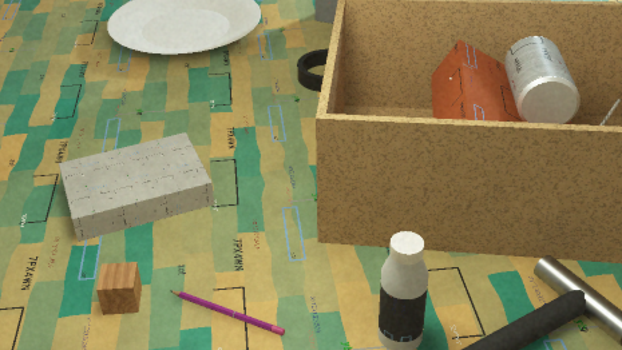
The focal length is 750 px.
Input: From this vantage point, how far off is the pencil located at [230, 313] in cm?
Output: 76.6 cm.
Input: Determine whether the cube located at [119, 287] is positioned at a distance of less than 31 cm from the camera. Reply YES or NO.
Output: NO.
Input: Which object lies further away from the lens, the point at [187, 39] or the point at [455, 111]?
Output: The point at [187, 39].
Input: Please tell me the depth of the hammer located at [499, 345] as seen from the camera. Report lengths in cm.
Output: 70.9 cm.
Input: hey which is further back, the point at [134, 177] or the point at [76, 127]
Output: The point at [76, 127].
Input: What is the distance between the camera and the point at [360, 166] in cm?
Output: 78.5 cm.
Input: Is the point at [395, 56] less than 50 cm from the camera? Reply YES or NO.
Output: NO.
